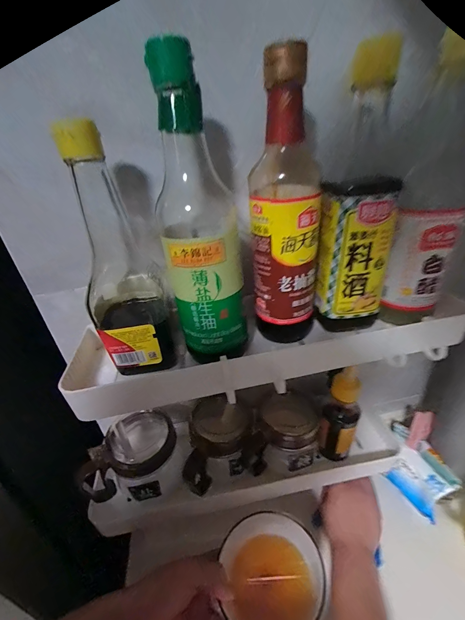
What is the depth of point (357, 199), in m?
0.23
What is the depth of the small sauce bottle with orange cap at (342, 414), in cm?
35.3
